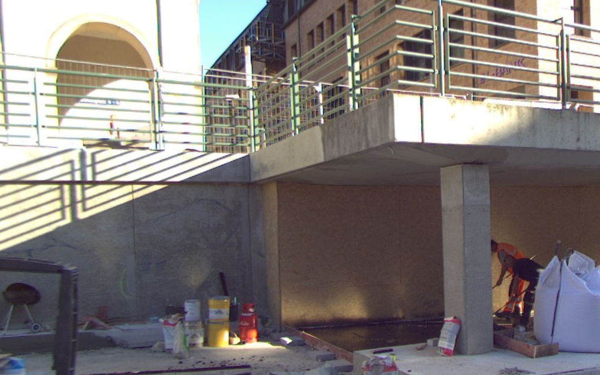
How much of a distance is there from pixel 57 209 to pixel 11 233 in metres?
0.72

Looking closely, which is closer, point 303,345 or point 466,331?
point 466,331

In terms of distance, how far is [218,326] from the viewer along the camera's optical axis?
9299mm

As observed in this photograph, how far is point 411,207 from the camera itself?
38.1 ft

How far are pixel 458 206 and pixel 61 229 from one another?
6.34 m

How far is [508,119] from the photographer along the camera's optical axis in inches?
275

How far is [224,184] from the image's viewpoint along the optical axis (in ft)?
35.9

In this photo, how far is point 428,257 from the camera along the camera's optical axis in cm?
1171

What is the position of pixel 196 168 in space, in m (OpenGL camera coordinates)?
(-1.76, 0.30, -10.68)

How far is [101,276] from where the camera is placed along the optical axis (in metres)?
10.1

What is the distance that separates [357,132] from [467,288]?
2296mm

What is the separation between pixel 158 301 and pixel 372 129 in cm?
550

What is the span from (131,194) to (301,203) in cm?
285

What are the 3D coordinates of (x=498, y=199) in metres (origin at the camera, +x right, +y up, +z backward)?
(4.34, -0.24, -12.43)

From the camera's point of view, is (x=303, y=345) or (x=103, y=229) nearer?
(x=303, y=345)

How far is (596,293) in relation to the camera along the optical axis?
700 centimetres

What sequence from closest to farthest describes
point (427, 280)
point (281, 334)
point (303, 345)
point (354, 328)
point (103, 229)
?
point (303, 345) → point (281, 334) → point (103, 229) → point (354, 328) → point (427, 280)

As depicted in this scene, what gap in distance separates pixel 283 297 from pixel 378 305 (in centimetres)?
196

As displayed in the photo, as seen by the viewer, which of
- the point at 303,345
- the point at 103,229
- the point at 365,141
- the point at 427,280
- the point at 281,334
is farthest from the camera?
the point at 427,280

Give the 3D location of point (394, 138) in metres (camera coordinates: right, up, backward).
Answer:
(1.06, 0.53, -6.52)

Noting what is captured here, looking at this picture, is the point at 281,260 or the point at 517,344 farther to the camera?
the point at 281,260

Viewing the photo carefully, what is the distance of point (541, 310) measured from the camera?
7380 mm

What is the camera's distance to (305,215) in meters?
10.8
